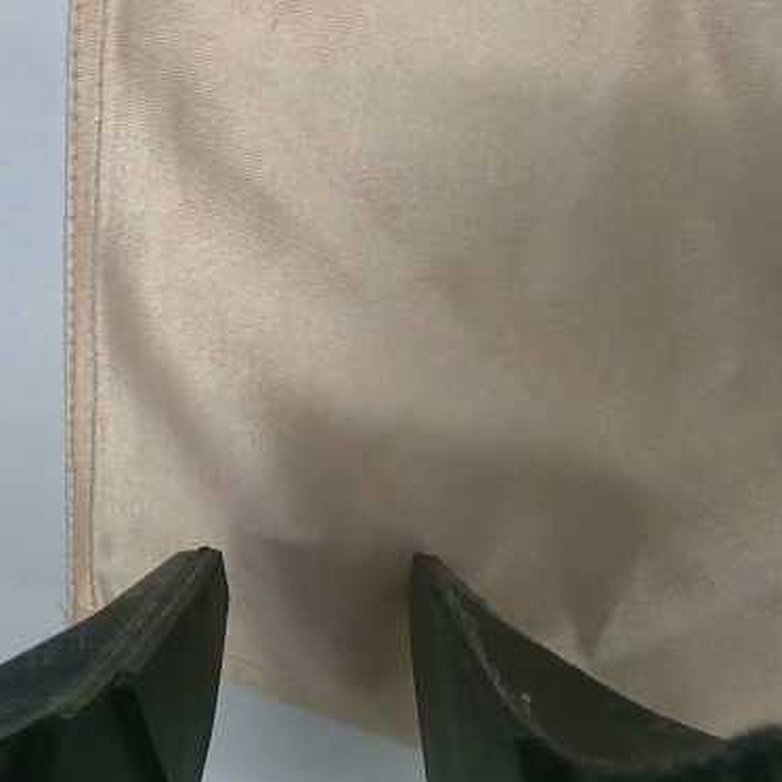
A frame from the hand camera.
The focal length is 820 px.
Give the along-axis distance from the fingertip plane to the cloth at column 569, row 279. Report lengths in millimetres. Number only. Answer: 23
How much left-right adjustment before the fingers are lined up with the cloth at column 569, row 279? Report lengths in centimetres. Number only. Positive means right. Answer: 4.0
